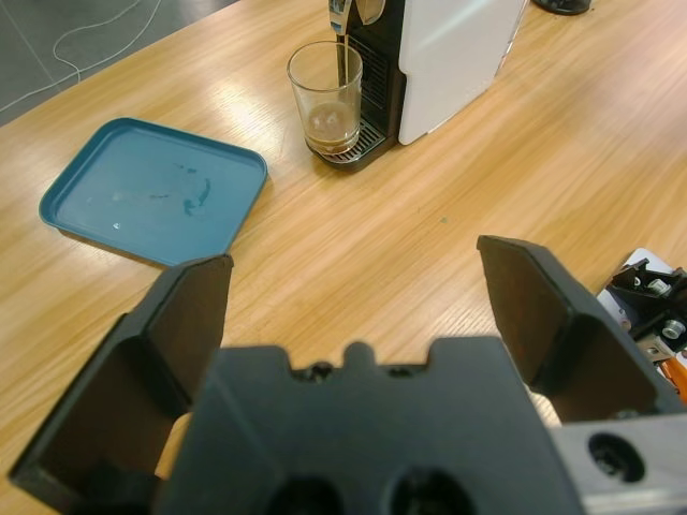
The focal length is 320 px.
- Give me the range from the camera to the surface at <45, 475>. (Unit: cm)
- ~5.0cm
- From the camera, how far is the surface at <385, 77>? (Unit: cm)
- ~31.7cm
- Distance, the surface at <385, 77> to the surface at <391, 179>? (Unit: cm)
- ~10.8cm
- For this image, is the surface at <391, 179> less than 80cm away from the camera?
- Yes
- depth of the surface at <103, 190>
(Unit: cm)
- ~38.4cm
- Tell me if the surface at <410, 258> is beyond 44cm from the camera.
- No
